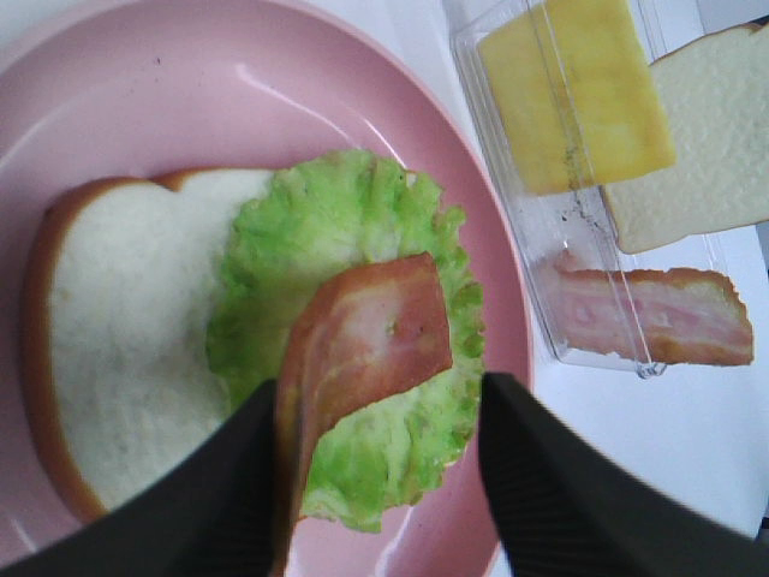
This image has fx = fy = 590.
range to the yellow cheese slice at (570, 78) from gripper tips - 186 mm
